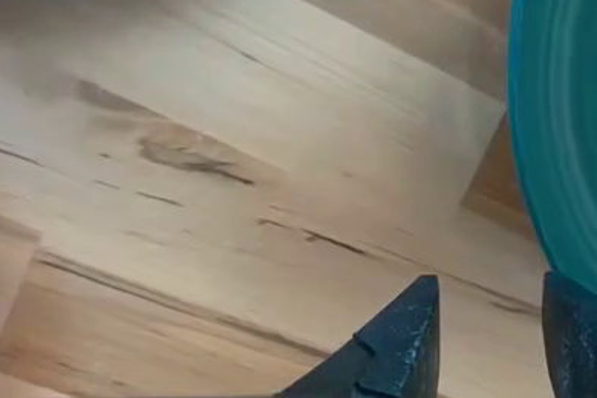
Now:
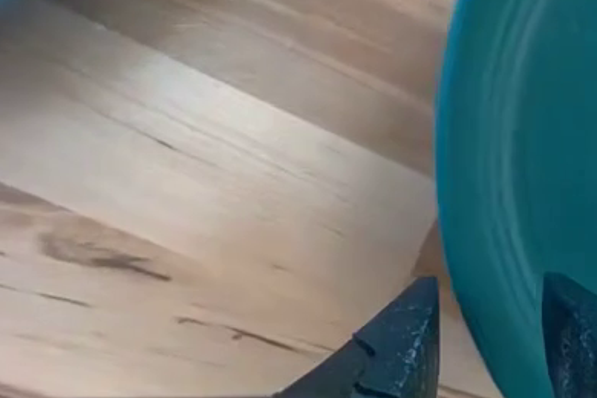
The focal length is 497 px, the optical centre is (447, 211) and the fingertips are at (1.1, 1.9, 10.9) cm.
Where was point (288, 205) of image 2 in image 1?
[359, 117]
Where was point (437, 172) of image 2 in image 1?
[508, 99]
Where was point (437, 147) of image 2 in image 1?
[508, 77]
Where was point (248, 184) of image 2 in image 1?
[324, 97]
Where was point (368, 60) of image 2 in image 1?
out of view
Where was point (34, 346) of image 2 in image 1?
[133, 240]
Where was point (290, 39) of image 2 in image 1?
out of view
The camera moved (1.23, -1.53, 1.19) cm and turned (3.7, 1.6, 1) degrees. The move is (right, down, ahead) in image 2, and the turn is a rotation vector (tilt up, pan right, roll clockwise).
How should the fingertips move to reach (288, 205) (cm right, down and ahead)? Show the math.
In image 1: (359, 117)
Lens distortion: small
Corrected for the turn = (359, 117) rotated by (-3.7, -1.6, -1) degrees = (344, 151)
Shift in x = 344 - 288 = 56 px
Pixels from centre = 344 - 447 = -103 px
Depth = (focal length * move right - pixels from centre * move ahead) / shift = (497 * 1.23 - (-103) * 1.19) / 56 = (611.31 - (-122.57)) / 56 = 733.88 / 56 = 13.1 cm
Right of the camera = (x - centre x) * depth / focal length = (288 - 447) * 13.1 / 497 = -4.2 cm
Down from the camera = (y - centre y) * depth / focal length = (205 - 211) * 13.1 / 497 = -0.2 cm
Offset = (right, down, depth) - fingertips = (-4.2, -0.2, 13.1) - (1.1, 1.9, 10.9) = (-5.3, -2.1, 2.2) cm
Is that point where the fingertips would close? no
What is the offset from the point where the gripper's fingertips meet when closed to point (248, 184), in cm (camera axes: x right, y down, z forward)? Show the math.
In image 1: (324, 97)
Lens distortion: small
Corrected for the turn = (324, 97) rotated by (-3.7, -1.6, -1) degrees = (309, 132)
Shift in x = 309 - 248 = 61 px
Pixels from centre = 309 - 447 = -138 px
Depth = (focal length * move right - pixels from centre * move ahead) / shift = (497 * 1.23 - (-138) * 1.19) / 61 = (611.31 - (-164.22)) / 61 = 775.53 / 61 = 12.7 cm
Right of the camera = (x - centre x) * depth / focal length = (248 - 447) * 12.7 / 497 = -5.1 cm
Down from the camera = (y - centre y) * depth / focal length = (184 - 211) * 12.7 / 497 = -0.7 cm
Offset = (right, down, depth) - fingertips = (-5.1, -0.7, 12.7) - (1.1, 1.9, 10.9) = (-6.2, -2.6, 1.8) cm
Is that point where the fingertips would close? no
